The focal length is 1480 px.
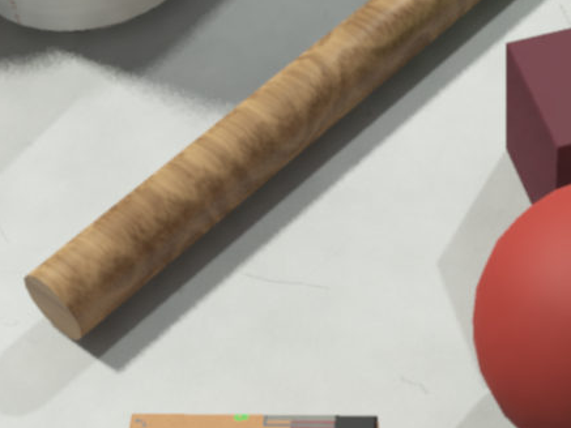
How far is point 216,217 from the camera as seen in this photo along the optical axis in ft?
1.517

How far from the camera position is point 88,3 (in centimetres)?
52.8

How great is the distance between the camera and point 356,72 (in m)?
0.486

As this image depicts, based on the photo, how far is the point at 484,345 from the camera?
378 mm

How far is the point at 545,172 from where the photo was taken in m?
0.438

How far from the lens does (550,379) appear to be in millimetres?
359

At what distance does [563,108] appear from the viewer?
16.81 inches

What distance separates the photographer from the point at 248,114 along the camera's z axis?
1.545ft

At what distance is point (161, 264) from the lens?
1.486 feet
